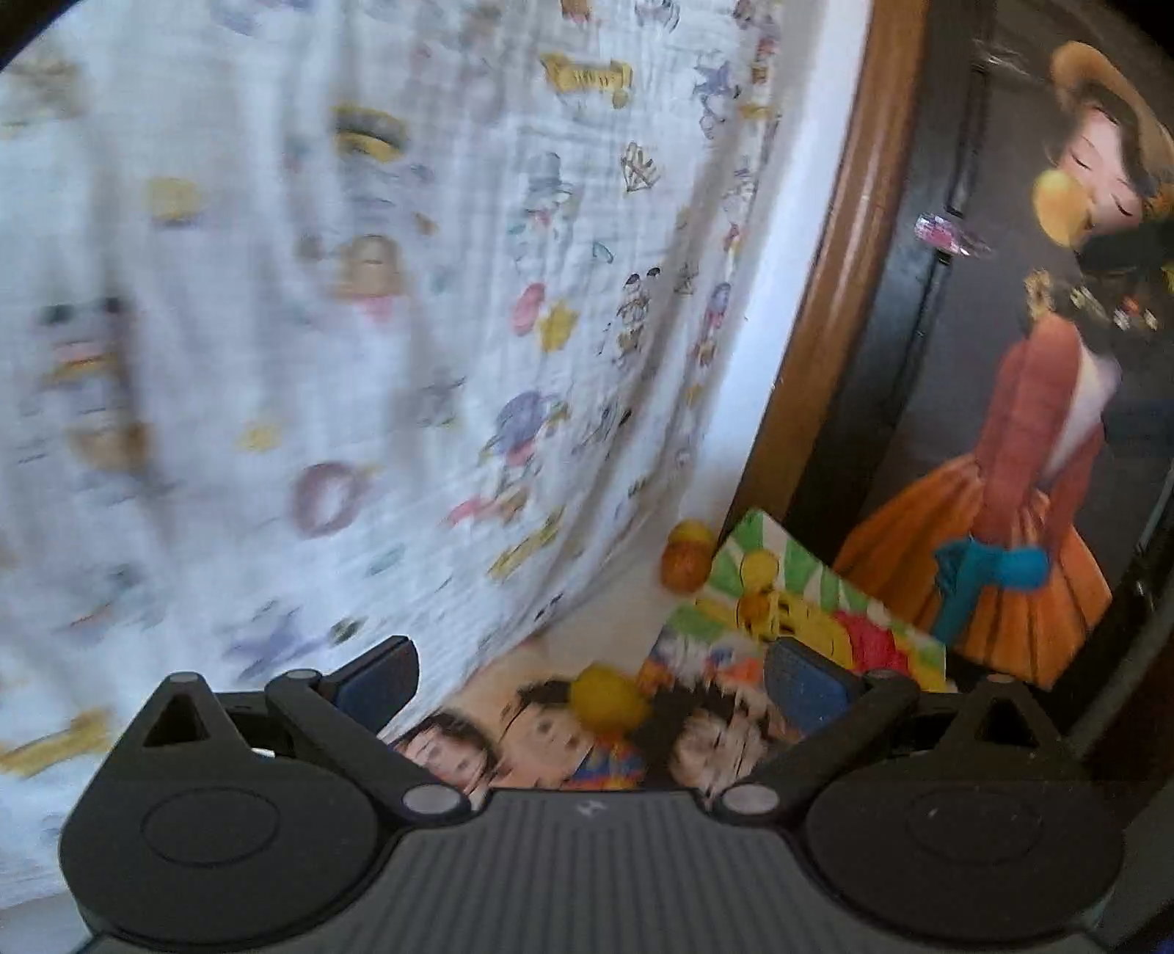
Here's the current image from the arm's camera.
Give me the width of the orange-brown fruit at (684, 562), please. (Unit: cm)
6.4

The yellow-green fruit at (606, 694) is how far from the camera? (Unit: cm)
42.7

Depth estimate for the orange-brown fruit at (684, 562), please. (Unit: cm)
65.9

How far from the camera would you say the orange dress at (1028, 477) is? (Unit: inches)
28.3

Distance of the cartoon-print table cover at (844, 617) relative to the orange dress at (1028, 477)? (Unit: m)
0.458

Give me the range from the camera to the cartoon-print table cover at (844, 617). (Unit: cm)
68.2

